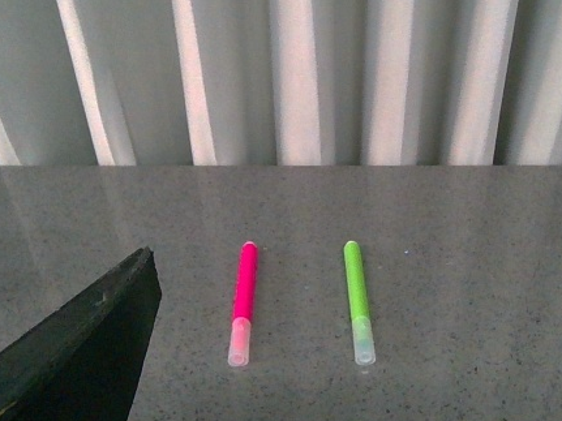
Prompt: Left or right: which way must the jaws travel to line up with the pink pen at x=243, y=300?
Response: Left.

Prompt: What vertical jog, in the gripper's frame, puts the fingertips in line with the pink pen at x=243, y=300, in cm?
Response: The gripper should go 26.5 cm down.

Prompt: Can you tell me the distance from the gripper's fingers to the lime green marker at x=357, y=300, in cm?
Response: About 36.3 cm.

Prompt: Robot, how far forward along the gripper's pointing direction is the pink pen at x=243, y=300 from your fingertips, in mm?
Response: 244 mm more.

